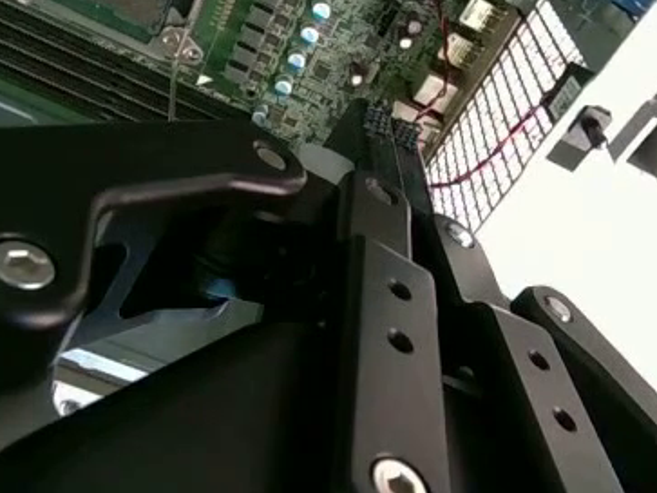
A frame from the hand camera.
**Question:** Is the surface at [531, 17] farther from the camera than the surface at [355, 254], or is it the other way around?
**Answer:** the surface at [531, 17]

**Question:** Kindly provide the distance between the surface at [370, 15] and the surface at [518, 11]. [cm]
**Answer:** approx. 6.8 cm

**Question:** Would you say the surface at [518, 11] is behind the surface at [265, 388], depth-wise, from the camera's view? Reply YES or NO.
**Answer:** YES

